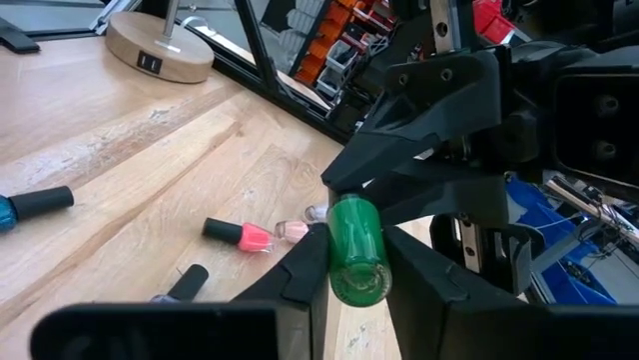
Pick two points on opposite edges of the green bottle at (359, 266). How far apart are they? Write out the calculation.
Real size ≈ 3.6 cm
Edge pixels: (357, 195), (361, 306)
Size in the image = √((361 - 357)² + (306 - 195)²) = 111 px
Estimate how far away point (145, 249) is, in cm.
23.7
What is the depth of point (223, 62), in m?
0.54
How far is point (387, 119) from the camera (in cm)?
15.0
